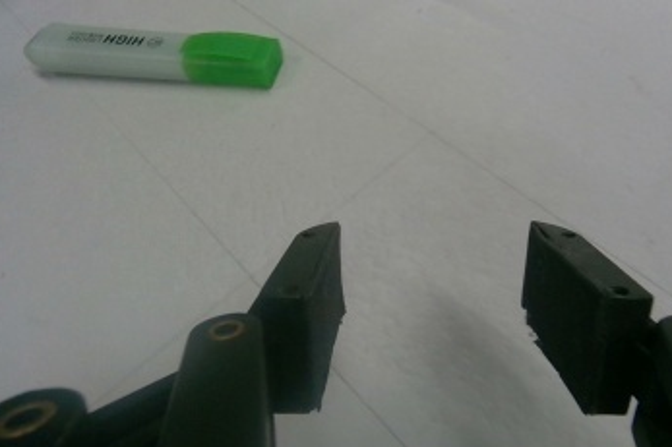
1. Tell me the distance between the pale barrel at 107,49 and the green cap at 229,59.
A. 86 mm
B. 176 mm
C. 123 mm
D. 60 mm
D.
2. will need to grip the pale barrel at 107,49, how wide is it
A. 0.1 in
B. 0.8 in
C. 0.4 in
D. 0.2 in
B.
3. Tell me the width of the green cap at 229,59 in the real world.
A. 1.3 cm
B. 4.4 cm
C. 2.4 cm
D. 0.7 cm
C.
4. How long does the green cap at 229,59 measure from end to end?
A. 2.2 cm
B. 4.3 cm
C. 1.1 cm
B.
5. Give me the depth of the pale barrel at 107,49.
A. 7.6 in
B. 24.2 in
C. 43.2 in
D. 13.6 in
A.
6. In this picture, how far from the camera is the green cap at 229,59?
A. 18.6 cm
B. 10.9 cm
A.
